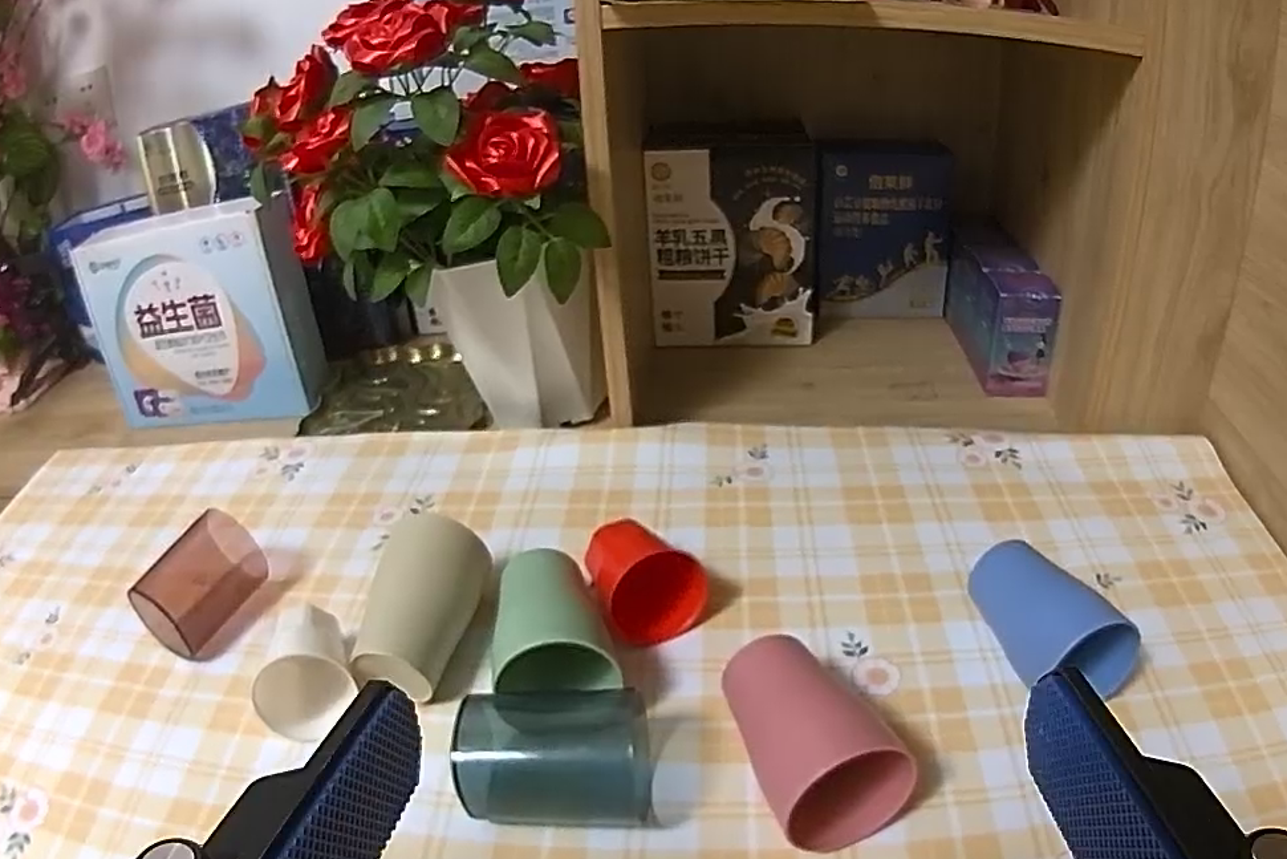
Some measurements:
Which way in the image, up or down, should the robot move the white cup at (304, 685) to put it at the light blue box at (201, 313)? up
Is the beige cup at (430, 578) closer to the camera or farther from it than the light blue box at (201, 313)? closer
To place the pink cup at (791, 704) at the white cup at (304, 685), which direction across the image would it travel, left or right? left
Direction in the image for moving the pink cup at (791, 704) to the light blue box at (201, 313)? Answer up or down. up
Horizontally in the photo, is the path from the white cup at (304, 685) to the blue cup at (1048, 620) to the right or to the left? right
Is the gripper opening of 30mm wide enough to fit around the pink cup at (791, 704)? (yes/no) no
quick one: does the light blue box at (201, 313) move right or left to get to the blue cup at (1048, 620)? right
